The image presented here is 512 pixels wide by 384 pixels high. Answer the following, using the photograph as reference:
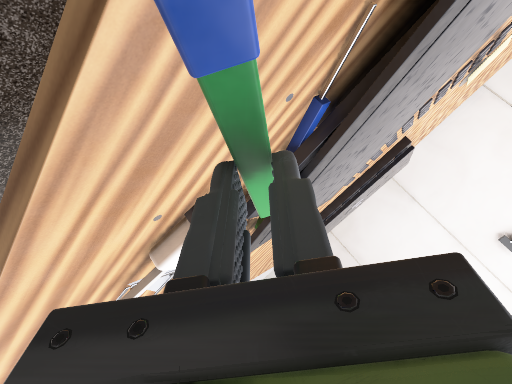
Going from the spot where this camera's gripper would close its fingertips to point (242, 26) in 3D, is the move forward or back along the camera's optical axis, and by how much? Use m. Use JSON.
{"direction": "back", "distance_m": 0.083}

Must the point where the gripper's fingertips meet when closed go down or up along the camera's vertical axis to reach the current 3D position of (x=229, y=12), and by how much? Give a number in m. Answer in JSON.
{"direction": "up", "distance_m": 0.033}

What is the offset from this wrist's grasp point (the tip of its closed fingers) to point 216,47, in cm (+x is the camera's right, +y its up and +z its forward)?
(-1.1, 2.9, -8.0)

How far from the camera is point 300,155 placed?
60.0 centimetres

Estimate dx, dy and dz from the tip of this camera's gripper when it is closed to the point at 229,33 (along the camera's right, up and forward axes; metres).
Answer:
(-0.008, 0.031, -0.083)

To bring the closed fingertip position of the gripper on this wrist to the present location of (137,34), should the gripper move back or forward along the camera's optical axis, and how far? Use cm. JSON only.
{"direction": "forward", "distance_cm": 9.1}

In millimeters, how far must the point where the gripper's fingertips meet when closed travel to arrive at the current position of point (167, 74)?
197

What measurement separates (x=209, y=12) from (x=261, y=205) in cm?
15.6

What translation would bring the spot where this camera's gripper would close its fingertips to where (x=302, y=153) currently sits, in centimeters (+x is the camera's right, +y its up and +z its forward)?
(9.0, 7.0, 44.4)

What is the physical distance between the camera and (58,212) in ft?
1.13

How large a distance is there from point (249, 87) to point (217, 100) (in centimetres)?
1.1

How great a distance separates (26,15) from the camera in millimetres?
817

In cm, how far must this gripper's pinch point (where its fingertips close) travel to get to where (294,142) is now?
47.3

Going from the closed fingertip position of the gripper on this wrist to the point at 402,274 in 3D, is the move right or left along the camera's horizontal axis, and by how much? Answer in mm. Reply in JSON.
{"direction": "right", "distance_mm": 28}

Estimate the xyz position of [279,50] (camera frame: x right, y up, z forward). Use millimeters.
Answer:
(29, 175, 375)

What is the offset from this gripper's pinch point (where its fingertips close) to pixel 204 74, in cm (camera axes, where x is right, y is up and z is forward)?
(-1.5, 2.5, -7.3)

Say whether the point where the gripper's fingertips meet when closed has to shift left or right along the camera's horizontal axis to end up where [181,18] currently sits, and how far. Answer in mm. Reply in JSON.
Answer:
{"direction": "left", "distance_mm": 17}

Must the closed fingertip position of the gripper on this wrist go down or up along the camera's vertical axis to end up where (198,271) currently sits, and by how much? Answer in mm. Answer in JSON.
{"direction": "down", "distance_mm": 29}

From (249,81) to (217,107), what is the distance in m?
0.01

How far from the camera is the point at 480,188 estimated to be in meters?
2.13
